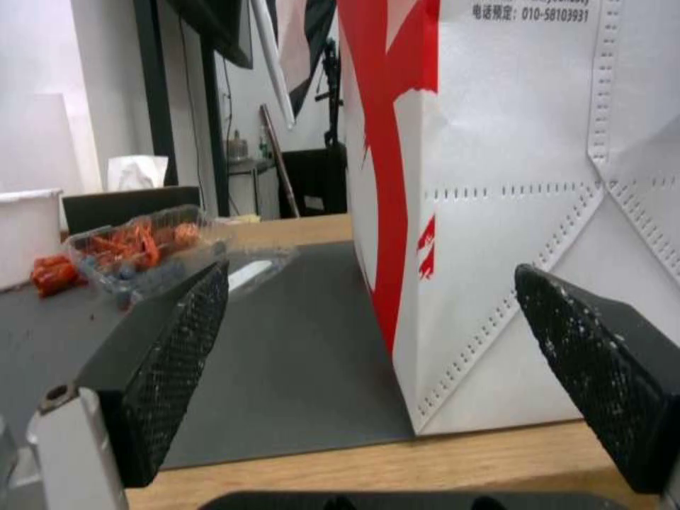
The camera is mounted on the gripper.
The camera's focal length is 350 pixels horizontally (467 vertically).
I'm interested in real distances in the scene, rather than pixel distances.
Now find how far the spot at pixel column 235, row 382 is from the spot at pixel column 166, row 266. 27.5cm
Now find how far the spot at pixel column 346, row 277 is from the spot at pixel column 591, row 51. 30.3cm
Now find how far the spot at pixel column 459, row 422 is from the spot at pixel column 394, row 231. 8.0cm
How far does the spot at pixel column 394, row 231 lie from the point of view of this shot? 18.7cm
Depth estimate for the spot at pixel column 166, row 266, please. 45.7cm
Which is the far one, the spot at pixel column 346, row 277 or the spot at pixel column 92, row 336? The spot at pixel column 346, row 277
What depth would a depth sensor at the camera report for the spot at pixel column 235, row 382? 24.0cm
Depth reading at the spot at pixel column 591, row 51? 14.6cm
